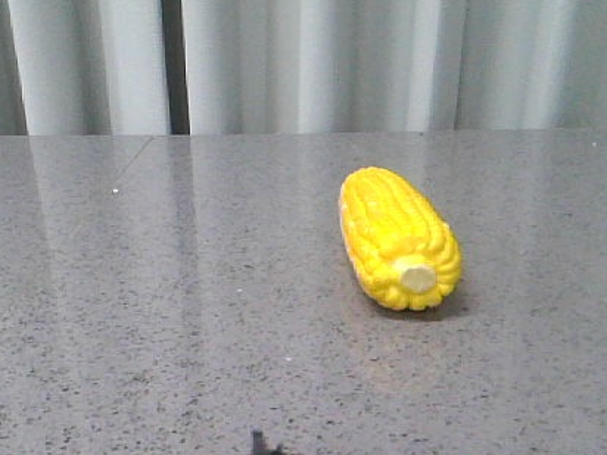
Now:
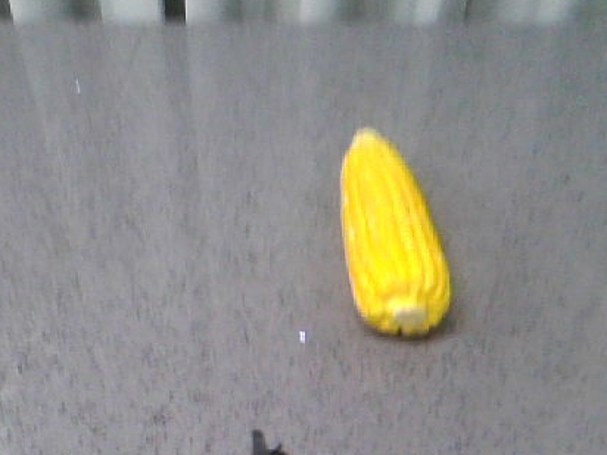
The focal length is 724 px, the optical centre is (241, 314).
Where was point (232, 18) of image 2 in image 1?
[233, 133]
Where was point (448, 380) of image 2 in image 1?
[466, 347]
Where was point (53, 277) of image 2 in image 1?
[39, 282]
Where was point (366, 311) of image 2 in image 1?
[370, 278]
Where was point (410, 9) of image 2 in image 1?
[401, 125]
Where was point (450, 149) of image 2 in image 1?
[448, 199]
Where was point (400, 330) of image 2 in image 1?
[408, 302]
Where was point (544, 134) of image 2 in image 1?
[541, 189]
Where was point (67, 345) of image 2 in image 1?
[45, 327]
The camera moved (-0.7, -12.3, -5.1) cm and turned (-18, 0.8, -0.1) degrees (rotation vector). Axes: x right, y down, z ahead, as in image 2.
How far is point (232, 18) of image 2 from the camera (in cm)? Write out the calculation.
Match in image 1: (233, 133)
Lens distortion: small
Without the rotation = (233, 133) rotated by (18, -0.8, 0.1) degrees = (221, -139)
Shift in y = -139 - 18 = -157 px
Pixels from centre = -139 - 314 = -453 px
Depth = (focal length * move down - pixels from centre * move ahead) / shift = (724 * (-12.3) - (-453) * (-5.1)) / (-157) = (-8905.2 - 2310.3) / (-157) = -11215.5 / (-157) = 71.4 cm
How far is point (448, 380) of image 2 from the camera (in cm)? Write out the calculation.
Match in image 1: (466, 347)
Lens distortion: small
Without the rotation = (466, 347) rotated by (18, -0.8, 0.1) degrees = (463, 115)
Shift in y = 115 - 380 = -265 px
Pixels from centre = 115 - 314 = -199 px
Depth = (focal length * move down - pixels from centre * move ahead) / shift = (724 * (-12.3) - (-199) * (-5.1)) / (-265) = (-8905.2 - 1014.9) / (-265) = -9920.1 / (-265) = 37.4 cm
